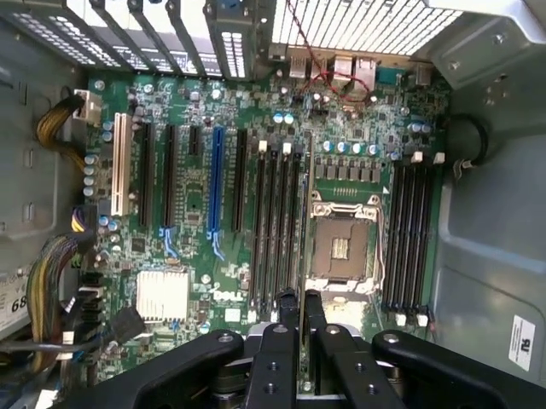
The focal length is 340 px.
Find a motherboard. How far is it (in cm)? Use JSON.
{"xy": [235, 193], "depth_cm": 29.2}
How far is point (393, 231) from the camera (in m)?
0.309
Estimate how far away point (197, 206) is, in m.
0.300
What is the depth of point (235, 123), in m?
0.297
